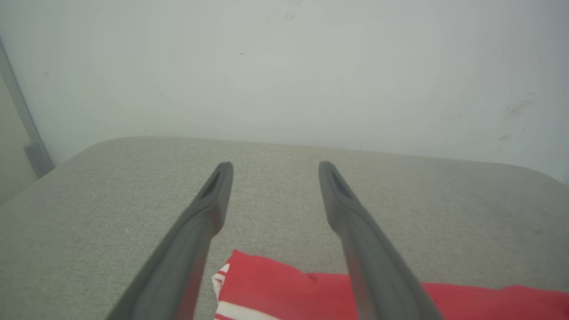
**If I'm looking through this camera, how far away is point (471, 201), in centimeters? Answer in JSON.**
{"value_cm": 34.8}

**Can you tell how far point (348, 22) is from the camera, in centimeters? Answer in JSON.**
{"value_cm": 50.8}

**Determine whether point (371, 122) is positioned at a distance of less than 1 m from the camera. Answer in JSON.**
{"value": true}

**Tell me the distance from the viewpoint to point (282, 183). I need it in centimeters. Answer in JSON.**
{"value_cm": 34.1}

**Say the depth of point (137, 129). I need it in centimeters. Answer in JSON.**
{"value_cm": 62.1}

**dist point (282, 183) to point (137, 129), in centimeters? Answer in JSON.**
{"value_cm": 51.9}

